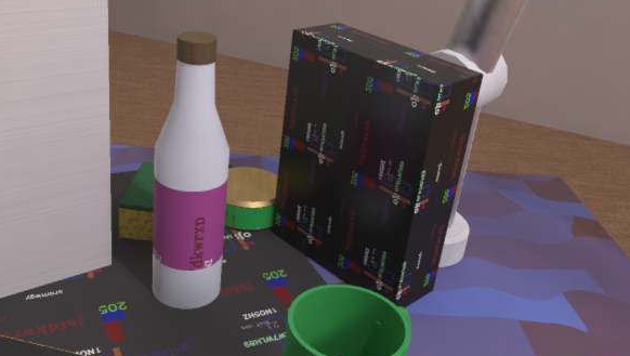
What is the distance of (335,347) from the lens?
46.9 centimetres

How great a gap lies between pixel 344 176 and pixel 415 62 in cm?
12.0

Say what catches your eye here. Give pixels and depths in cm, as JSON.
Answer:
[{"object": "box", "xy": [371, 157], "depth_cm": 57.6}, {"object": "bottle", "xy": [191, 182], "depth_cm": 52.4}, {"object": "mug", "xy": [344, 337], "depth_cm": 46.4}, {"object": "can", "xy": [250, 199], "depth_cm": 68.8}]

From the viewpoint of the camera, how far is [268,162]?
0.84 metres

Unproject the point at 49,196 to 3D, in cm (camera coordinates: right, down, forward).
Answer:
(-21.9, 1.5, 55.1)

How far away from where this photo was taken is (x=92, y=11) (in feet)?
1.66

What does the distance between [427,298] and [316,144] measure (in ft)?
0.57

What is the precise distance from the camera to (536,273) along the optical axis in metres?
0.70

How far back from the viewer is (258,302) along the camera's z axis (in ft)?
1.97

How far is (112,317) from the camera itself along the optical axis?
560mm

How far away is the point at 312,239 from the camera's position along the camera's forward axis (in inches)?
25.96

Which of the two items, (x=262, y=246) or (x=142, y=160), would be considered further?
(x=142, y=160)

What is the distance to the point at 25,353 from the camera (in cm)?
50.2

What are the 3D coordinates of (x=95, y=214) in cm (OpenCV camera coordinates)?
(-19.2, 3.2, 58.8)

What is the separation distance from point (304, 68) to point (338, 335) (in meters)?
0.25
